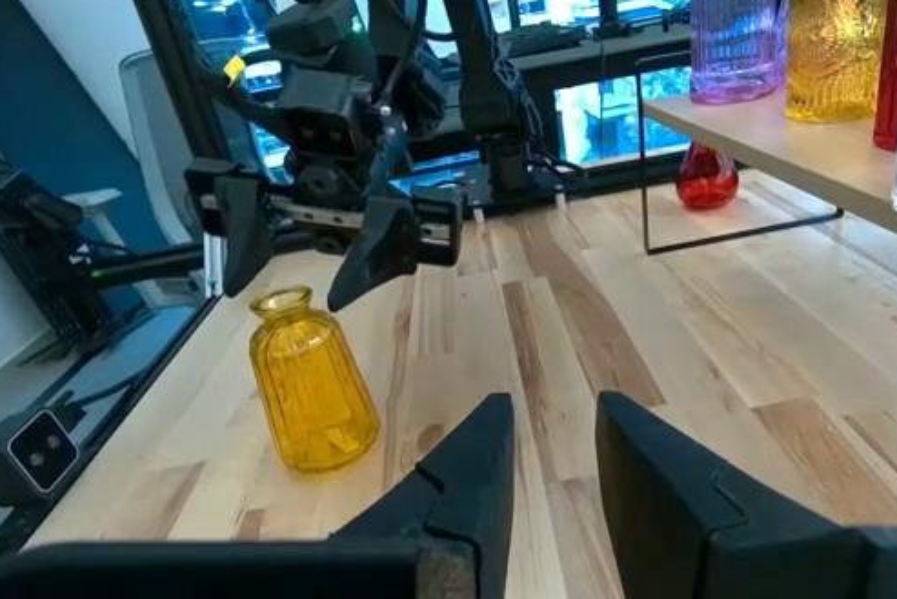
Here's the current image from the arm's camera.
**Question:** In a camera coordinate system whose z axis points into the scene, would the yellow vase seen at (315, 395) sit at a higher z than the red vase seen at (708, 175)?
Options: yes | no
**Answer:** no

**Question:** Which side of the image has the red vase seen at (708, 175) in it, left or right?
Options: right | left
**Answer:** right

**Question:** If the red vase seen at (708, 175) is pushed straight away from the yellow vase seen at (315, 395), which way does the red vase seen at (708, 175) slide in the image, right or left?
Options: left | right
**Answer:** right

